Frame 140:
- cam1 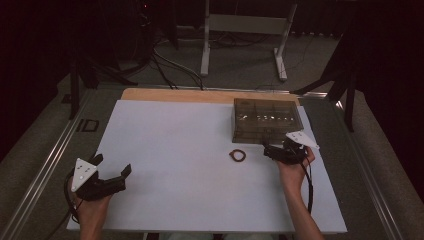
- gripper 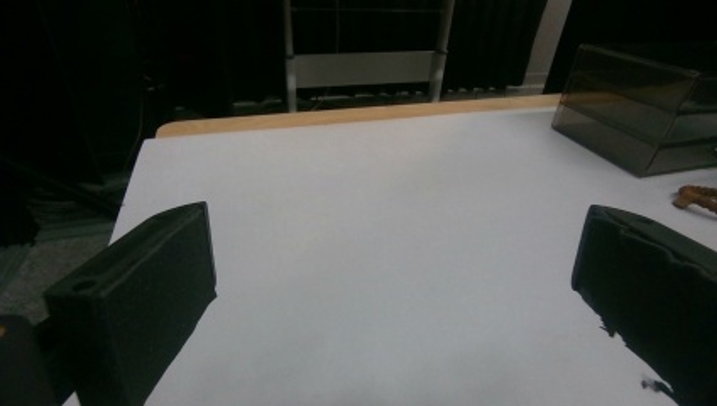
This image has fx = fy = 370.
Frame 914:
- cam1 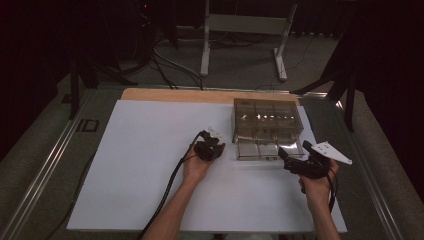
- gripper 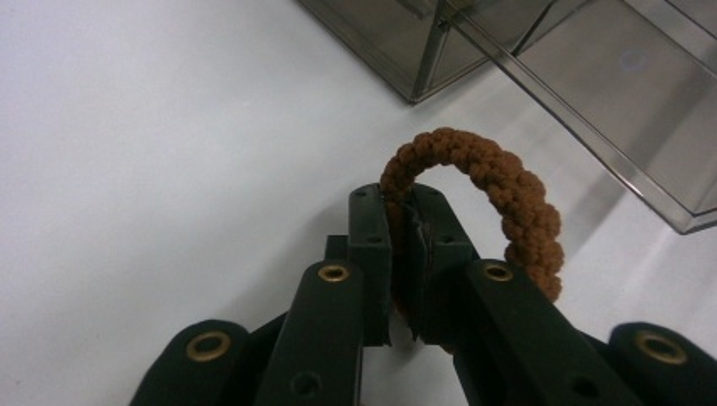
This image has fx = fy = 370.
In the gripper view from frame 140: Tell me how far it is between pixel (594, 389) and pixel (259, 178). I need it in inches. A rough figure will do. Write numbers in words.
eleven inches
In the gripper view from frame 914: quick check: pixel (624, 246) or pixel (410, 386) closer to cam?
pixel (410, 386)
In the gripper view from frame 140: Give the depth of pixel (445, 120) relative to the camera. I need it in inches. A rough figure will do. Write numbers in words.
nineteen inches
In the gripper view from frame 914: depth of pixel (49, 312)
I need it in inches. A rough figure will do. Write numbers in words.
four inches
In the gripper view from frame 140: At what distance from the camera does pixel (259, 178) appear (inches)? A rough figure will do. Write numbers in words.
thirteen inches
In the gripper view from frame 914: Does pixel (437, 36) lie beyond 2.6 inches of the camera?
yep
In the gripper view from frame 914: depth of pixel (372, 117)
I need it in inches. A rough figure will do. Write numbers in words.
five inches
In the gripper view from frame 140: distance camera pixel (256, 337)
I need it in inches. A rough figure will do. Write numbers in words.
eight inches
